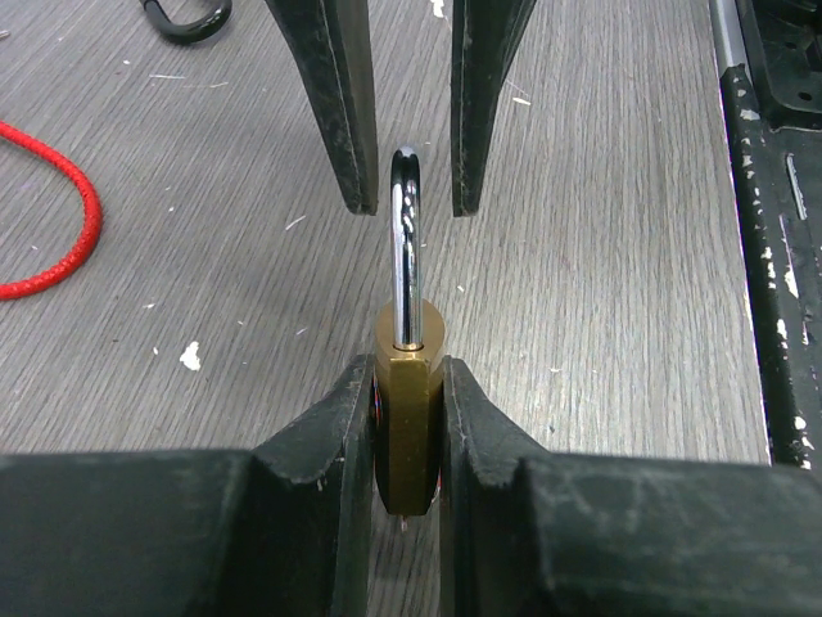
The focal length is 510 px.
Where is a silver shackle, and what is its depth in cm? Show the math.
Pixel: (406, 230)
Endpoints: (404, 147), (408, 350)
Apparent span = √((408 − 404)² + (350 − 147)²) = 203 px
True span ≈ 4.5 cm
Distance = focal length × true span / apparent span = 510 × 4.5 / 203 = 11.3 cm
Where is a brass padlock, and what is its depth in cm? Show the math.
Pixel: (409, 324)
Endpoints: (405, 514), (416, 157)
Apparent span = √((416 − 405)² + (514 − 157)²) = 357 px
True span ≈ 8.1 cm
Distance = focal length × true span / apparent span = 510 × 8.1 / 357 = 11.6 cm
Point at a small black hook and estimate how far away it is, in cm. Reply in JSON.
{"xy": [198, 31], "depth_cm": 24.7}
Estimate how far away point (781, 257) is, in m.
0.197
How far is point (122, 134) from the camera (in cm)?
22.1
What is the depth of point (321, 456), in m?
0.076
